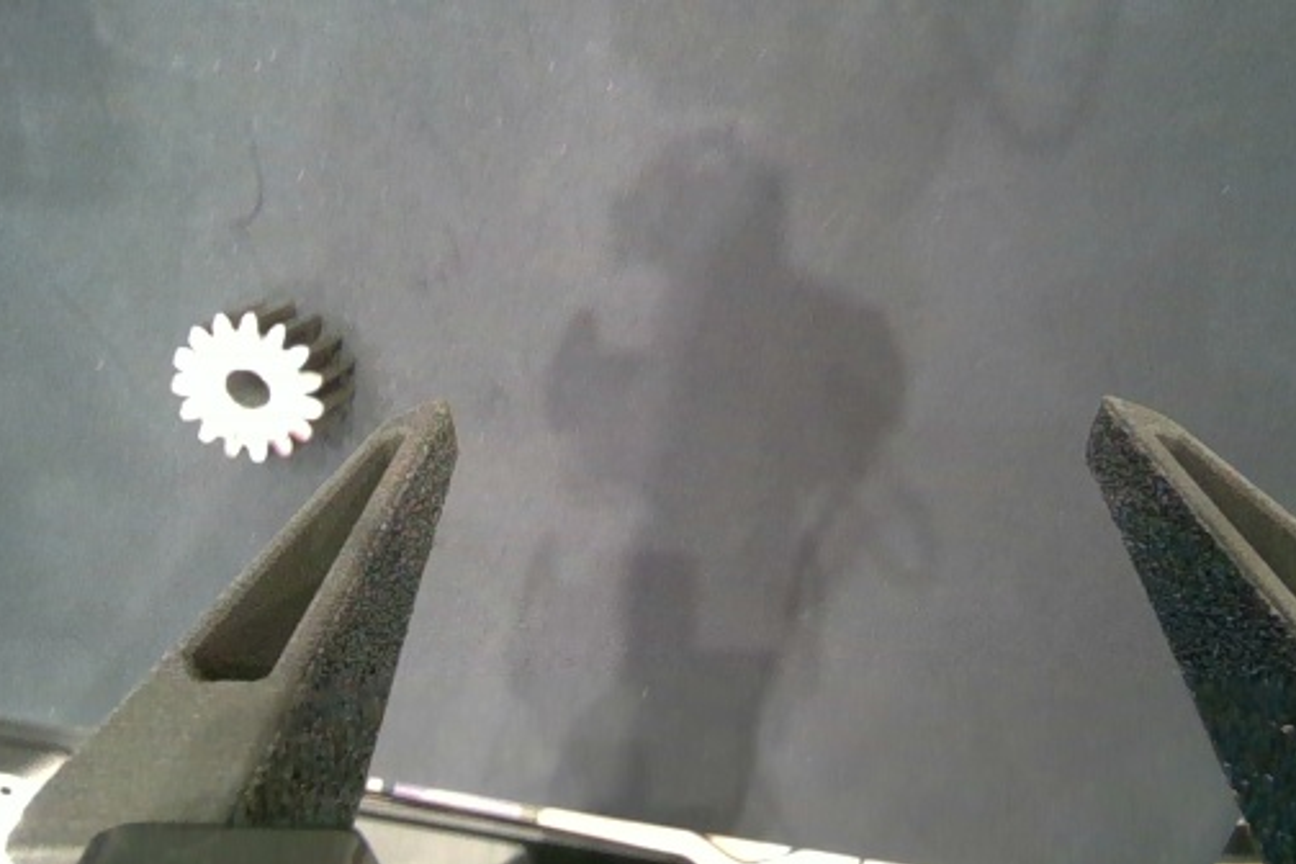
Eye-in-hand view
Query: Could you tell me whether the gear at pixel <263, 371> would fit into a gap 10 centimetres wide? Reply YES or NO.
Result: YES
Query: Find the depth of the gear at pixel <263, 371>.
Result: The depth is 27.8 centimetres.
